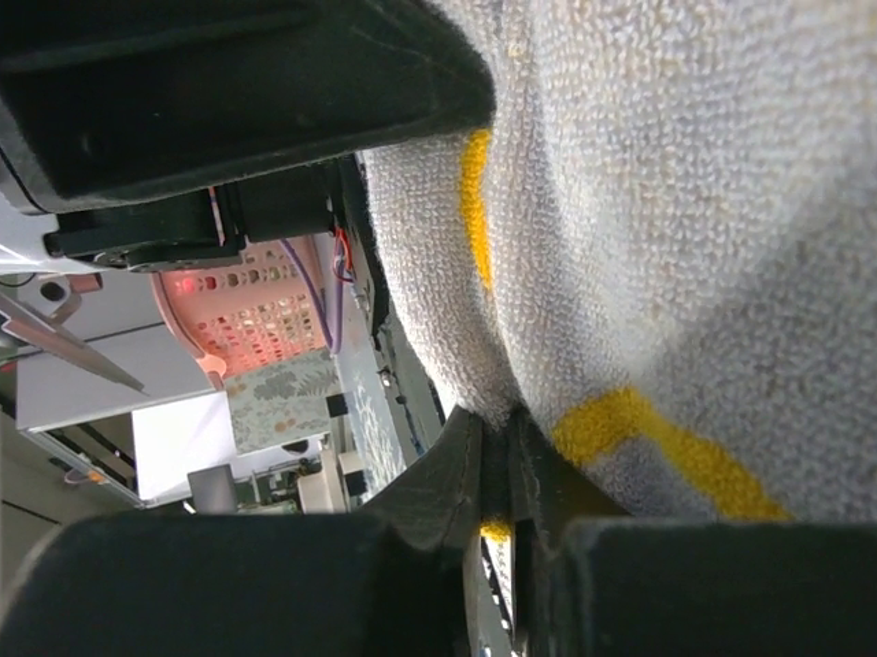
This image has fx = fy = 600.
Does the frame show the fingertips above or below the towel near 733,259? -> below
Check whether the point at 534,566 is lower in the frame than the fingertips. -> yes
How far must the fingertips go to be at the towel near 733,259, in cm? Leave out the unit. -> 9.0
